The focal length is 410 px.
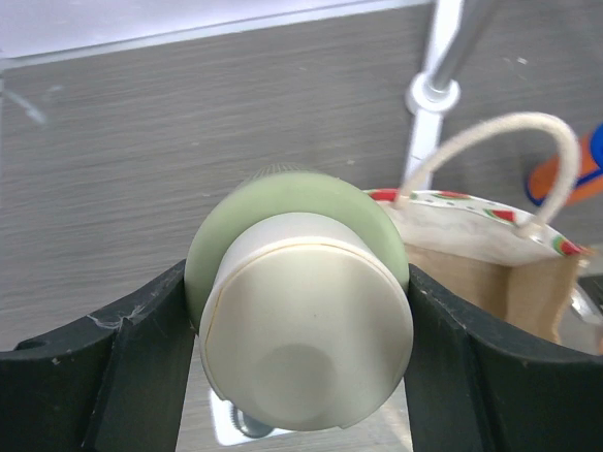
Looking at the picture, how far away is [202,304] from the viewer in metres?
0.129

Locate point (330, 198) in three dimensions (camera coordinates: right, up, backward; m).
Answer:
(0.009, 0.008, -0.123)

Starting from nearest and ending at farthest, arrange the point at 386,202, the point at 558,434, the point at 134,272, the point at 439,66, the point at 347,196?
the point at 558,434 < the point at 347,196 < the point at 386,202 < the point at 439,66 < the point at 134,272

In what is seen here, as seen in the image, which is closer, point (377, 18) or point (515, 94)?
point (515, 94)

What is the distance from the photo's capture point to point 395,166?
1.656 feet

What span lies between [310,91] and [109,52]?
0.965 ft

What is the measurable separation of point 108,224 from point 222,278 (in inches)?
18.68

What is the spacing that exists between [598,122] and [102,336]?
1.985 ft

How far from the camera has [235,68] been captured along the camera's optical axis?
1.799 feet

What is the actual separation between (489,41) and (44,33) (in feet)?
1.987

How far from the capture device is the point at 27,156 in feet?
1.787

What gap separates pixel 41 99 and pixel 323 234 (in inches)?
24.28

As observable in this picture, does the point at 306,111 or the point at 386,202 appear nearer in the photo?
the point at 386,202

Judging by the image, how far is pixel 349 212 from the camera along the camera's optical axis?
0.124 m

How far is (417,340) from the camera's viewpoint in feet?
0.369

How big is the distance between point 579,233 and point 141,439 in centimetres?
52.9

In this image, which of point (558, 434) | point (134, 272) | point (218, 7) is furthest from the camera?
point (218, 7)

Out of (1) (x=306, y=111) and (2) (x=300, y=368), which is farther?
(1) (x=306, y=111)

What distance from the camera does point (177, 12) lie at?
0.545 metres

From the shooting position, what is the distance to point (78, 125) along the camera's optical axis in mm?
548

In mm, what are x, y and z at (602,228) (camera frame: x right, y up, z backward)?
(356, -3, -473)

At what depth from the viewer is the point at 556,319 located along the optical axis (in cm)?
33.9

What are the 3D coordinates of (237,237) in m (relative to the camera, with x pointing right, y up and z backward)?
(-0.019, -0.004, -0.123)
